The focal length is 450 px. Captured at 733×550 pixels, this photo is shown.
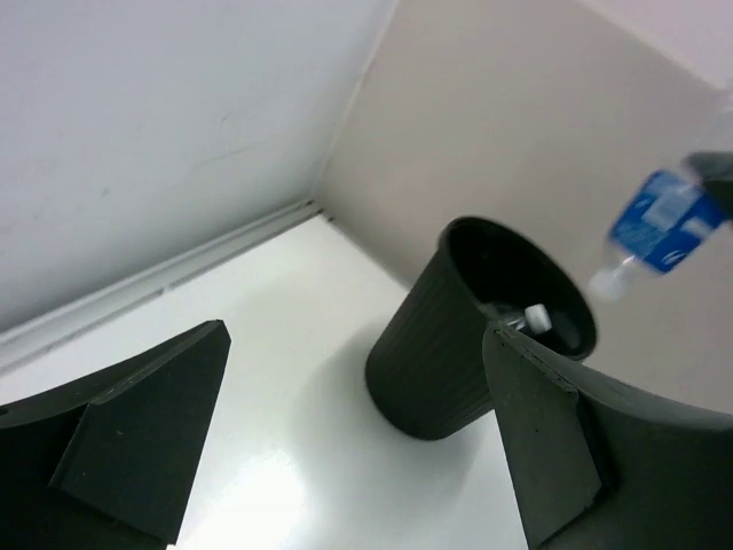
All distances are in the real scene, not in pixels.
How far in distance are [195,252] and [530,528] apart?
708 mm

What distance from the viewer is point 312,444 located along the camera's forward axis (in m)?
0.587

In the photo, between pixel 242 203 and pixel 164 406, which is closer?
pixel 164 406

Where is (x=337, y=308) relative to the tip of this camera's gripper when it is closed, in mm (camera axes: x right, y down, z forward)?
(-51, 39, 630)

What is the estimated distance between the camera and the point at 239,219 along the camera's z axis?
32.49 inches

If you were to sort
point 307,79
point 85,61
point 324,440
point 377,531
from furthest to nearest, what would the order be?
point 307,79, point 324,440, point 377,531, point 85,61

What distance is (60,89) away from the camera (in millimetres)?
407

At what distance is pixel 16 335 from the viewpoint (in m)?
0.523

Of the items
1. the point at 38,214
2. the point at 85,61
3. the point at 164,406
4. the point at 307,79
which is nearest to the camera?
the point at 164,406

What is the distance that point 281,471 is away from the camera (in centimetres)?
54.4

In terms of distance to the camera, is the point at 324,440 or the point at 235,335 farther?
the point at 235,335

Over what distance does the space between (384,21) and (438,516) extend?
79.1 cm

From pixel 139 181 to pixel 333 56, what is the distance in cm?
37.2

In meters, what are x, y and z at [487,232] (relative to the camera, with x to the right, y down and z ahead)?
(0.169, -0.063, 0.652)

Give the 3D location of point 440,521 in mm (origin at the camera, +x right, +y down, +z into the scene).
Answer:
(93, 329, 595)

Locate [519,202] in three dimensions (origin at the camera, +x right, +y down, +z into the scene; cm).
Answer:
(26.5, -13.1, 79.9)

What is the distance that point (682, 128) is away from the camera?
636 mm

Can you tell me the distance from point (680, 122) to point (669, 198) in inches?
14.71

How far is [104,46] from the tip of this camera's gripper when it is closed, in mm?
426

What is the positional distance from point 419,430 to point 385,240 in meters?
0.446

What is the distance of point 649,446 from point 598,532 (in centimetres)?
2.7

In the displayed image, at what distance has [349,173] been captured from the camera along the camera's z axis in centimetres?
94.9

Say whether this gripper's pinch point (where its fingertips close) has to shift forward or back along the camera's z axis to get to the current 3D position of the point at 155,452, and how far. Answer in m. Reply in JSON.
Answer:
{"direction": "back", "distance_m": 0.047}

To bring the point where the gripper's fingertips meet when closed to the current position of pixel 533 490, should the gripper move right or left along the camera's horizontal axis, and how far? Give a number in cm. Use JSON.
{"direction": "right", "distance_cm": 4.5}

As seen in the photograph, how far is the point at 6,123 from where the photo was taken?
0.390 metres

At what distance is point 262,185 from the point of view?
32.08 inches
